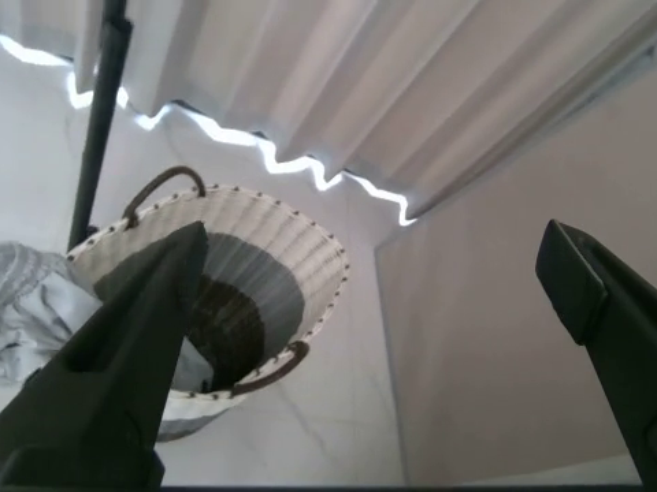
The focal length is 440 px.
### What's the depth of pixel (223,111) in this frame? Use a full sentence.
The distance from the camera to pixel (223,111) is 4.5 ft.

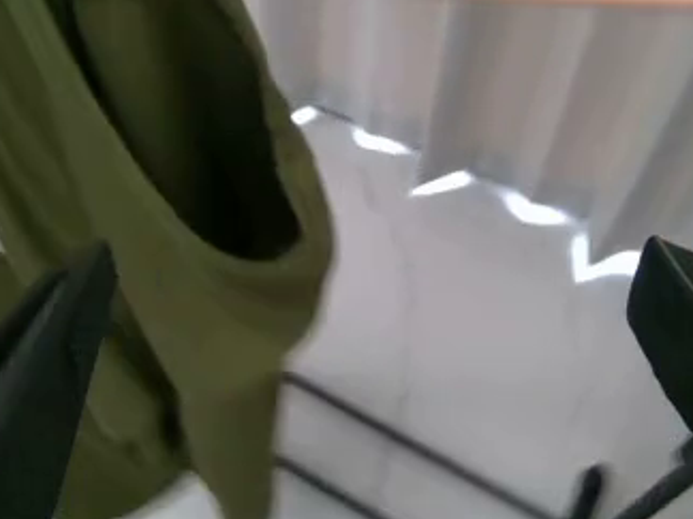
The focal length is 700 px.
### What's the depth of pixel (589,182) in this frame? Use a full sentence.
The distance from the camera to pixel (589,182) is 4.7 ft.

